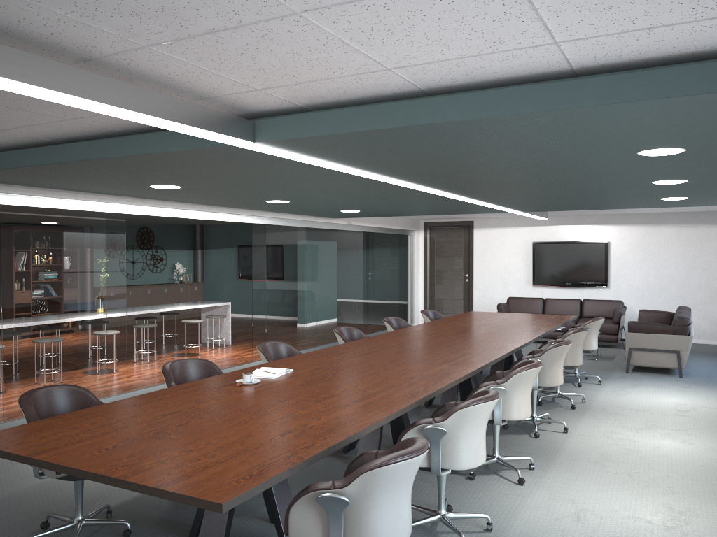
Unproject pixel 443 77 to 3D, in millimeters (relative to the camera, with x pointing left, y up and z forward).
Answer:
(-350, 786, 2558)

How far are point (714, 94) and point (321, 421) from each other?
2038mm

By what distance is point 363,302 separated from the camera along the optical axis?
10679mm

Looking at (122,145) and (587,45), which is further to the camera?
(122,145)

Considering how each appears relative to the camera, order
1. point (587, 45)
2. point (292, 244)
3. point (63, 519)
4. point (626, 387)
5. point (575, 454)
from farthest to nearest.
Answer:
1. point (292, 244)
2. point (626, 387)
3. point (575, 454)
4. point (63, 519)
5. point (587, 45)

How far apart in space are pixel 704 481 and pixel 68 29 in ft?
14.2

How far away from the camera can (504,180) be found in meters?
4.74

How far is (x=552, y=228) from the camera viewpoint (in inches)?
449

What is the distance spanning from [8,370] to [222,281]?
1001 centimetres

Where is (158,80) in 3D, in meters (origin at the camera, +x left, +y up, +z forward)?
(0.84, 0.79, 2.60)

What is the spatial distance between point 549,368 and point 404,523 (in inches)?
120

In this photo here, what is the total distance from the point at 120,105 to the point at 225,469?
1432 millimetres

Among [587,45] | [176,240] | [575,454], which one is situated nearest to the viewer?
[587,45]

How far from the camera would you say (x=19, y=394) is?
520 centimetres

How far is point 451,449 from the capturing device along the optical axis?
3056mm

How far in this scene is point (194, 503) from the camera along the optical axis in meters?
1.93

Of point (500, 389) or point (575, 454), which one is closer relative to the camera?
point (500, 389)

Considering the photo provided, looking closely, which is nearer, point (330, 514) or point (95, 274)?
point (330, 514)

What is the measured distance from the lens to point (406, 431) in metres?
3.10

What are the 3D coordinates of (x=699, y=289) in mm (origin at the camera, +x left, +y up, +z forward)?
(-5653, -343, 10304)

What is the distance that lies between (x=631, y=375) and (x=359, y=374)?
16.3ft

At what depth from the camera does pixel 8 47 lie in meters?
2.01

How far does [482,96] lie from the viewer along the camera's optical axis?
2583 millimetres
